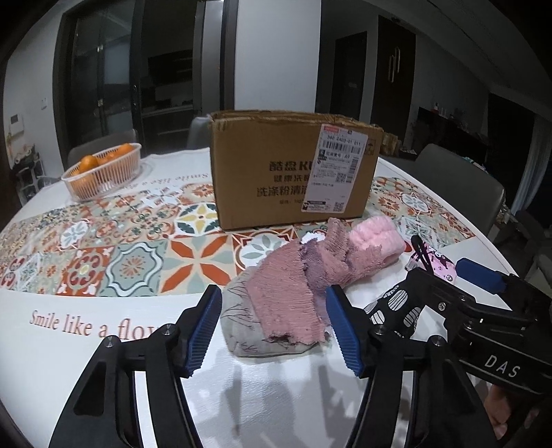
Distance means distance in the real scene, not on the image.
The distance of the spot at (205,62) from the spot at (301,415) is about 1823 millimeters.
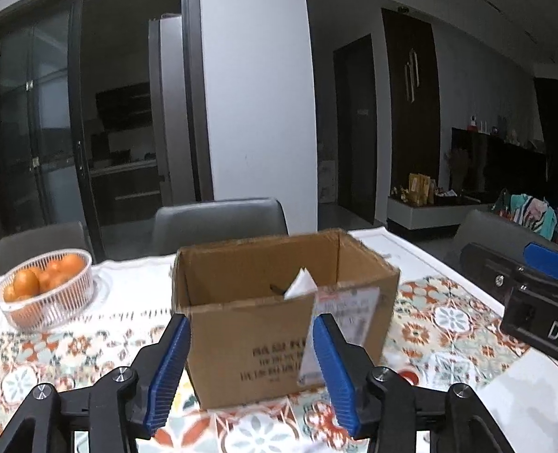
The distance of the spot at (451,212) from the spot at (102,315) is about 2824 millimeters.
